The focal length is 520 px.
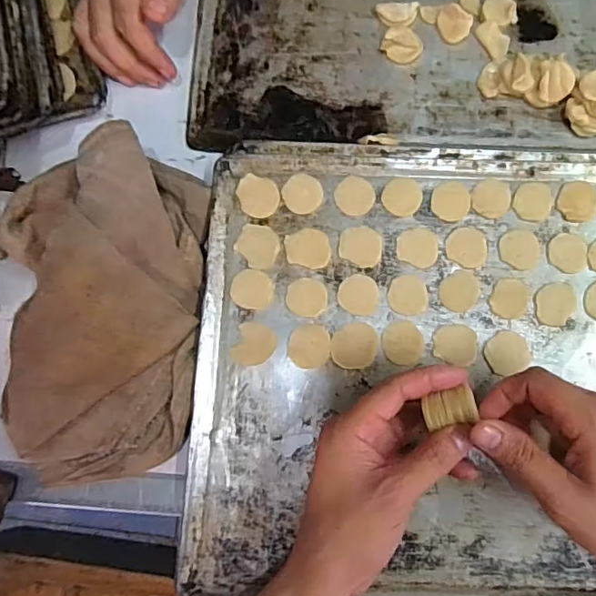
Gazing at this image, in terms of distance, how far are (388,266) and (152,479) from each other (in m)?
0.243

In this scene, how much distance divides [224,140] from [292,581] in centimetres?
34.8

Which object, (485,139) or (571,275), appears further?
(485,139)

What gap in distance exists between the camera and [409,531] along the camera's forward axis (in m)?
0.353

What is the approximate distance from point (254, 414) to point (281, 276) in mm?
107

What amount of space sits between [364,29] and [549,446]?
0.381m

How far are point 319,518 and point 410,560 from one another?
0.112 m

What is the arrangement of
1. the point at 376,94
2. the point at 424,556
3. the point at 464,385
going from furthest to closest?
the point at 376,94
the point at 424,556
the point at 464,385

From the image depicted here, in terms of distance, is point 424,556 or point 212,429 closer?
point 424,556

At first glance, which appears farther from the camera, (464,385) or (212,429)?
(212,429)

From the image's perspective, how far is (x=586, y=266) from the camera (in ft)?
1.186

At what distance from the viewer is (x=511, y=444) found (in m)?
0.278

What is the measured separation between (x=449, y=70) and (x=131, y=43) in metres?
0.256

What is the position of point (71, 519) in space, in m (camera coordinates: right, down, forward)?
(-0.440, 0.459, 1.162)

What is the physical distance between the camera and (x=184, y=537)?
14.99 inches

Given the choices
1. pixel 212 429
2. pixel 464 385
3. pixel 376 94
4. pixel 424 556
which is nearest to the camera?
pixel 464 385

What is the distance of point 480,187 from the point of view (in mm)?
391

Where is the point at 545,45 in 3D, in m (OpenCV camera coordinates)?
(0.218, -0.218, 0.427)

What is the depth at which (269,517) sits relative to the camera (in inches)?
14.88

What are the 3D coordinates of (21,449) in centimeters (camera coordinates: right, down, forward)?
(-19.0, 11.1, 42.0)

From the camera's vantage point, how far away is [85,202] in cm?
43.8

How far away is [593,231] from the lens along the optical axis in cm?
36.7

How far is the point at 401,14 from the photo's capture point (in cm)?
45.4
